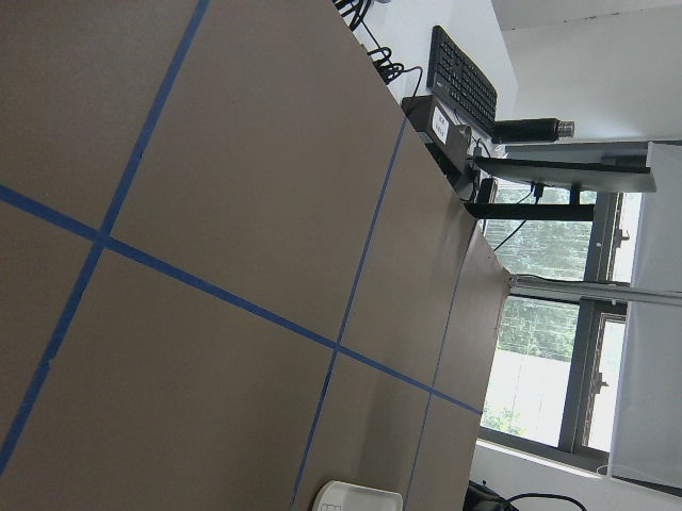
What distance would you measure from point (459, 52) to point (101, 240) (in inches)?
41.00

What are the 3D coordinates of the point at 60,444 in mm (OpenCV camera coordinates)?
(-226, 150, 396)

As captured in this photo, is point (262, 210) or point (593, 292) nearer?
point (262, 210)

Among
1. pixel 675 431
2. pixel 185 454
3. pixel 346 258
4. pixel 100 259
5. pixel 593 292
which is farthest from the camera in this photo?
pixel 675 431

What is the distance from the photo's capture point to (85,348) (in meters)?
0.406

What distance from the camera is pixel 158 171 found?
44.7 centimetres

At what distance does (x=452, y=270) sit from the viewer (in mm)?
1061

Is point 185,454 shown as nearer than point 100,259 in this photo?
No

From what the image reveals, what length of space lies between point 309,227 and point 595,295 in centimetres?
98.3

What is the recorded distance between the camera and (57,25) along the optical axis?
1.197 feet

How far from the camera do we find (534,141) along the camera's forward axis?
1459mm

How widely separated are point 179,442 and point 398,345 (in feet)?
1.529

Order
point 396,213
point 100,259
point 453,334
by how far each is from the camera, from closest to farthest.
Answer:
1. point 100,259
2. point 396,213
3. point 453,334

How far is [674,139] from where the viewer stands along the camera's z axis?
2.599 metres

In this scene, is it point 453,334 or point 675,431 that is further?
point 675,431

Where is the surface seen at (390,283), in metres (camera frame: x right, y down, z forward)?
(0.083, 0.044, 0.834)

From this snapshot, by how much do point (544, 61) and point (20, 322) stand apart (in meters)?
2.469

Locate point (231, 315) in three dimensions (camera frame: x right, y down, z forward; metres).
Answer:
(-0.119, 0.063, 0.539)

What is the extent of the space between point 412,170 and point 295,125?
32.1 cm

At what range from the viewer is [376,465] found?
0.857m

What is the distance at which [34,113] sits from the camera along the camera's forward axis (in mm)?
358

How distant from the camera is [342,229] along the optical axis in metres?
0.700

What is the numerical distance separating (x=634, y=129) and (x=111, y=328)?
112.96 inches
